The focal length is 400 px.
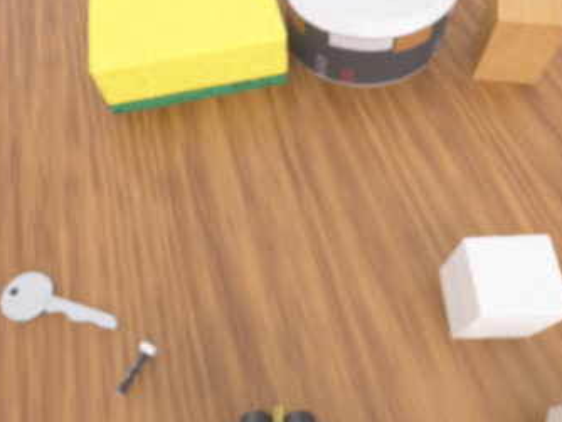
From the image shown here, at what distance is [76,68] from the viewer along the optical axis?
24.8 cm

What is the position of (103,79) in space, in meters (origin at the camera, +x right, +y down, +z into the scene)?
(-0.087, -0.061, 0.207)

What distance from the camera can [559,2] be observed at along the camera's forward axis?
8.13 inches

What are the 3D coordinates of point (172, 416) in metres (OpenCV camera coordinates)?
(-0.042, 0.078, 0.141)

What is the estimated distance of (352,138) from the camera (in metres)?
0.21

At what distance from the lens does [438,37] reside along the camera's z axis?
0.22m

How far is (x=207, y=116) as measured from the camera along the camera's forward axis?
0.729 feet

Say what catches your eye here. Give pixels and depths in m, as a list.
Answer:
- can (369, 4): 0.206 m
- block (503, 288): 0.133 m
- sponge (185, 37): 0.211 m
- key (44, 301): 0.165 m
- bolt (137, 367): 0.147 m

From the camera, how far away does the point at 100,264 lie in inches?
6.98

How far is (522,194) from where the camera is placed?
187 mm

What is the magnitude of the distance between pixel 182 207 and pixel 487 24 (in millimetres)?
177

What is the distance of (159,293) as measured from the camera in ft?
0.55
